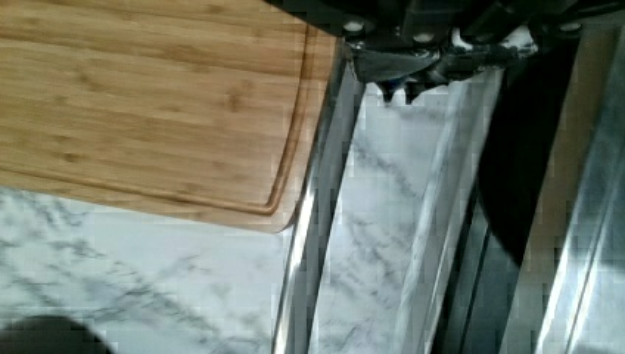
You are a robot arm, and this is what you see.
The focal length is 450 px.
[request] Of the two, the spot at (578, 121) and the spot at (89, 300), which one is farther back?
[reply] The spot at (89, 300), by depth.
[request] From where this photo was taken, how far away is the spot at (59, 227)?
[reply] 43.8 centimetres or so.
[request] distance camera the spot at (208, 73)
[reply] Depth: 38.8 centimetres.
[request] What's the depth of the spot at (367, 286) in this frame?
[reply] It's about 39.1 centimetres away.
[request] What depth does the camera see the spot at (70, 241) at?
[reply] Looks like 43.7 centimetres.
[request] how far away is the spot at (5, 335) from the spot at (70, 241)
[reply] Somewhere around 9.7 centimetres.
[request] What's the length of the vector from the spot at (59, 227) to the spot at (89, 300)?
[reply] roughly 7.5 centimetres
